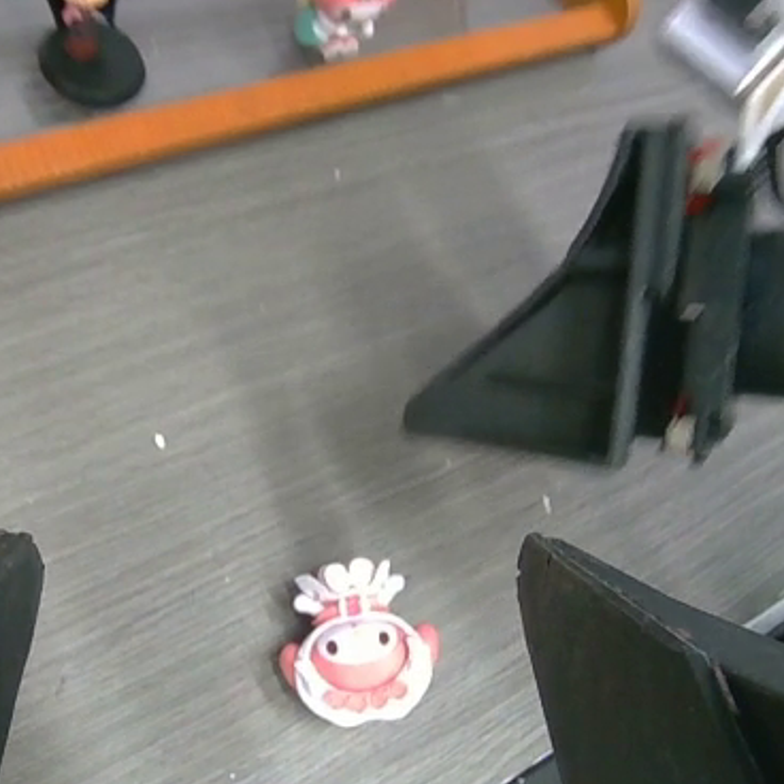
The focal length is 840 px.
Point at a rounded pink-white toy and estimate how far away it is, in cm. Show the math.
Position in the image: (363, 667)
Opposite edges: (344, 565), (370, 721)
Apparent span = sqrt((370 - 344)^2 + (721 - 565)^2) = 158 px
Actual span ≈ 6.0 cm
Distance = focal length * actual span / apparent span = 840 * 6.0 / 158 = 31.9 cm
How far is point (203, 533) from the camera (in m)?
0.340
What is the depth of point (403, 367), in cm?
39.6
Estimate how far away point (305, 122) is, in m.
0.422
